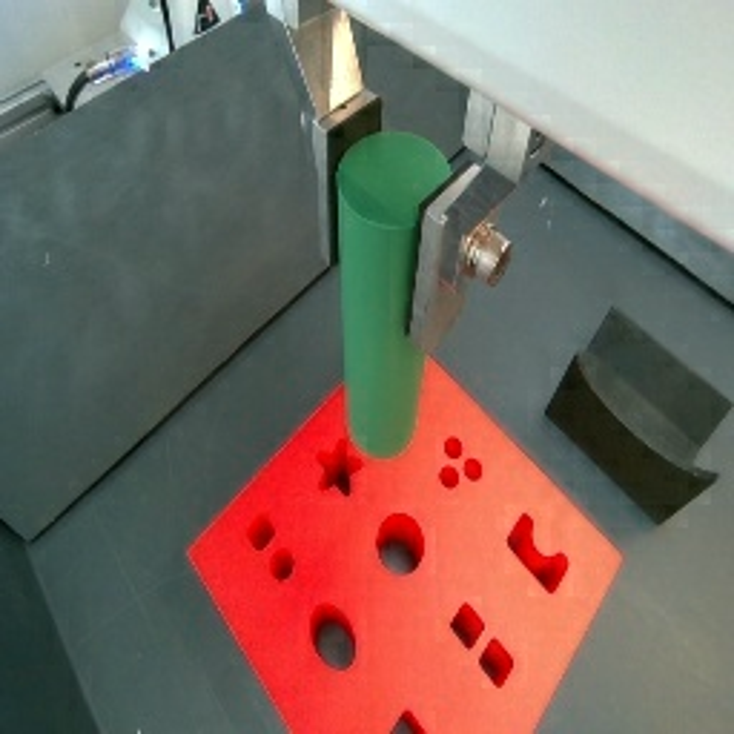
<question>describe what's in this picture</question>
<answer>A gripper holds a green cylinder above a red board with variously shaped holes, with a dark block with a curved cutout on the grey surface to the right.</answer>
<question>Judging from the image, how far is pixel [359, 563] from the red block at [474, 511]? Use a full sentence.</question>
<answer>The real-world distance between pixel [359, 563] and the red block at [474, 511] is approximately 3.6 inches.</answer>
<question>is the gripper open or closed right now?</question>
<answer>It's closed on an object.</answer>
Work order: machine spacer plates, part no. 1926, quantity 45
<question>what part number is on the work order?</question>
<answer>1926</answer>
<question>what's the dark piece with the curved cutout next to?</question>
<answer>It's next to the red board with holes.</answer>
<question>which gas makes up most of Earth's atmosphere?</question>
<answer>Nitrogen</answer>
